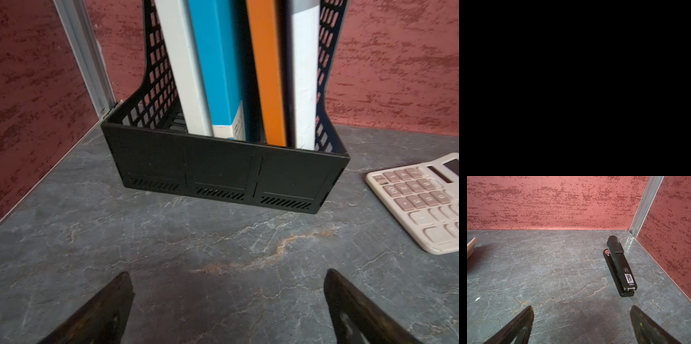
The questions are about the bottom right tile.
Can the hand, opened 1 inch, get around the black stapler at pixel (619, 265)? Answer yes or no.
No.
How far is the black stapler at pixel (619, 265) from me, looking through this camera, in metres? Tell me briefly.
The black stapler at pixel (619, 265) lies at roughly 0.216 metres from the camera.
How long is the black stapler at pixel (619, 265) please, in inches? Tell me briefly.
Judging from the image, the black stapler at pixel (619, 265) is about 5.8 inches long.
